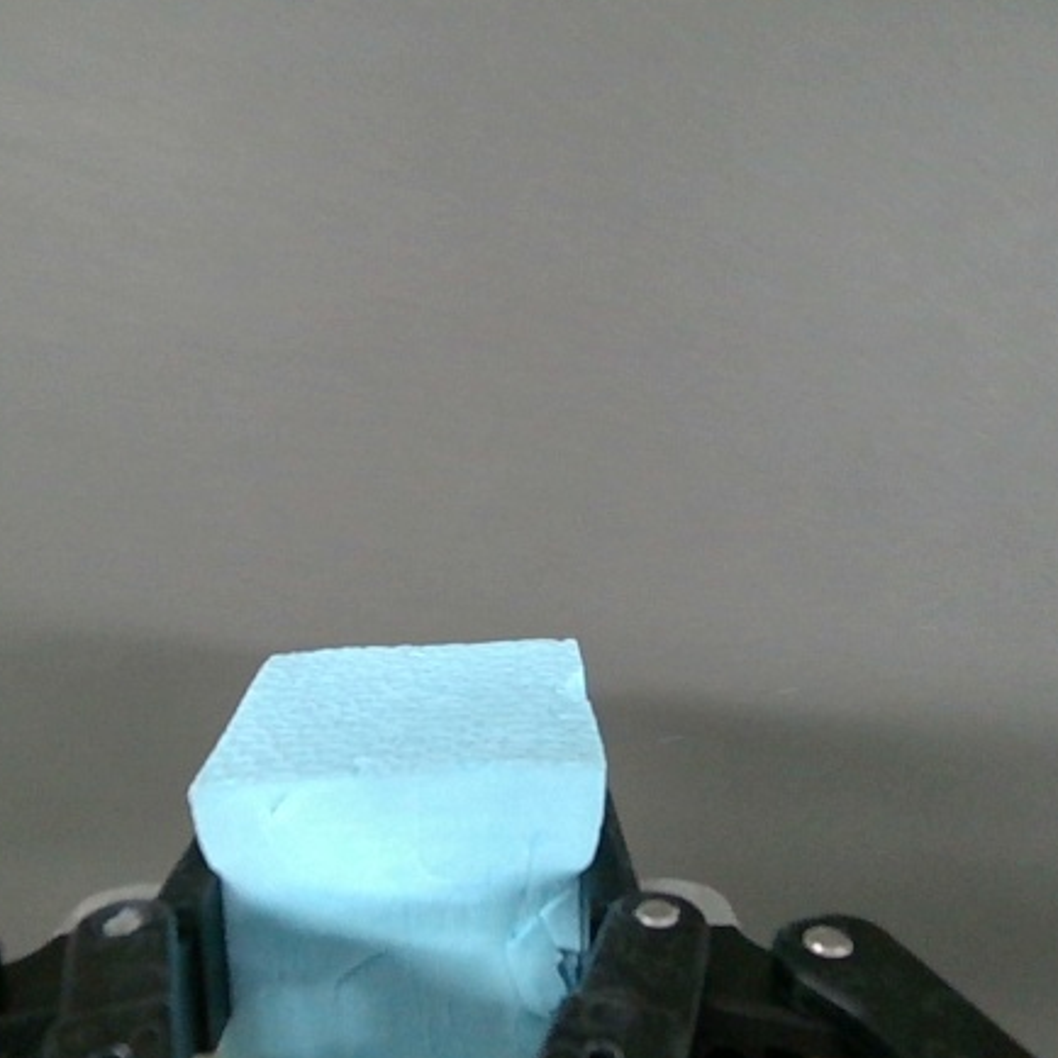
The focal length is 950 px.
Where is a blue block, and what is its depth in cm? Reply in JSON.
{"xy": [398, 803], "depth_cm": 12.9}
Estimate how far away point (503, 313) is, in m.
0.318
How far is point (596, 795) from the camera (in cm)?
13.0
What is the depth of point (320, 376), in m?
0.320
